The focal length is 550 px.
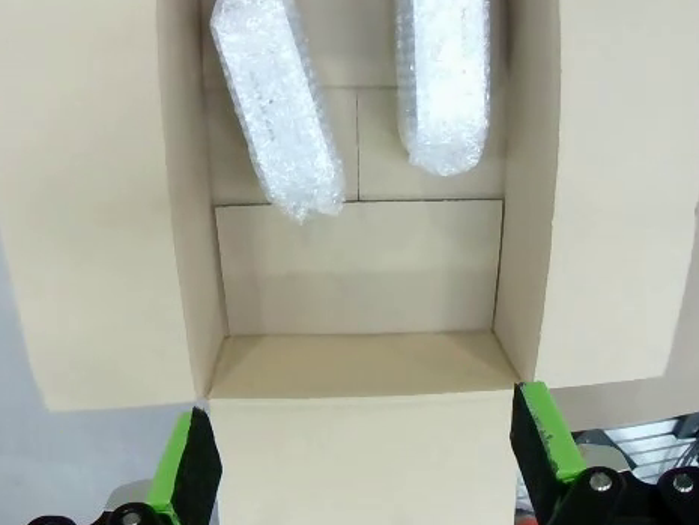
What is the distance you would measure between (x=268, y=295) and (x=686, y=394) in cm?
48.3

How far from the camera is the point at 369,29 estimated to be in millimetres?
400

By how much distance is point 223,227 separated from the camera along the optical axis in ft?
1.484

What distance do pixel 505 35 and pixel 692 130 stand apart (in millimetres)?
167

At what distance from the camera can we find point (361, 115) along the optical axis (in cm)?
42.3

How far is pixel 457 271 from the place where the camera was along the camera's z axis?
46.9cm

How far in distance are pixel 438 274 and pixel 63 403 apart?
0.325 metres

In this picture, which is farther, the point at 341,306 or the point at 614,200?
the point at 341,306

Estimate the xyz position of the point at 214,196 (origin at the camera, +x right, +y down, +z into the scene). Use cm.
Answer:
(-11.3, -5.5, 44.4)

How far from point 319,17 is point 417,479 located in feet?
1.208

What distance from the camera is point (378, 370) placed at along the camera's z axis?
433mm

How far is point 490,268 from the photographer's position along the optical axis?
1.537 feet

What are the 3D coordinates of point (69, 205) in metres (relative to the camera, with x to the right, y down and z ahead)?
(-0.180, -0.036, 0.318)

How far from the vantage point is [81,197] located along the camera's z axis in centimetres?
31.9

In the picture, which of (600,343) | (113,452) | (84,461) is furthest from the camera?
(84,461)

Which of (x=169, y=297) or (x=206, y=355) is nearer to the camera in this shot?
(x=169, y=297)

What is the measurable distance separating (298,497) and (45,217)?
278mm

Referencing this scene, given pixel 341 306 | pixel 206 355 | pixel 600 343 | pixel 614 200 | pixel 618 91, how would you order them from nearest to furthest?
pixel 618 91 < pixel 614 200 < pixel 600 343 < pixel 206 355 < pixel 341 306

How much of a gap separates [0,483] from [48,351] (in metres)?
1.925

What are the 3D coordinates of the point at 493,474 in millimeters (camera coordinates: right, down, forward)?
(116, 169, 404)

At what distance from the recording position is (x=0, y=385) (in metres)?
1.501

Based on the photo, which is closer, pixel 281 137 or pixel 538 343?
pixel 281 137

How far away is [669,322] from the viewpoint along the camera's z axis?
37.4 centimetres
